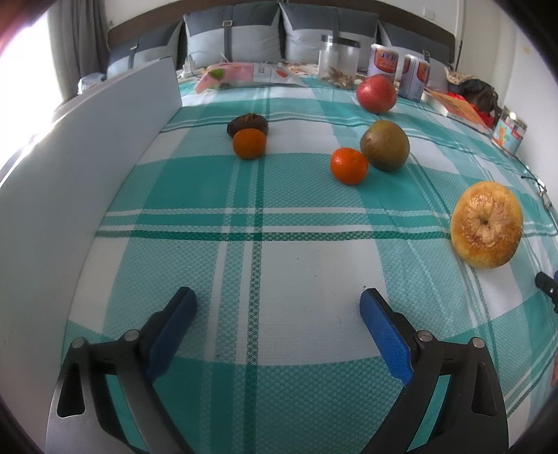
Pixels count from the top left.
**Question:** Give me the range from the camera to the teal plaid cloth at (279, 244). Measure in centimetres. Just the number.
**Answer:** 13.6

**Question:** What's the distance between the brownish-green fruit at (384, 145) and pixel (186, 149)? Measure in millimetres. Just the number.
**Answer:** 198

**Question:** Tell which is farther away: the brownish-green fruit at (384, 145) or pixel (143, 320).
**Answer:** brownish-green fruit at (384, 145)

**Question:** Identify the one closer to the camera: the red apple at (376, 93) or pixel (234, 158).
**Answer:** pixel (234, 158)

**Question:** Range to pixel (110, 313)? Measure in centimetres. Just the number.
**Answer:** 10.2

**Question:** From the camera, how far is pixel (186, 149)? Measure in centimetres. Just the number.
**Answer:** 20.8

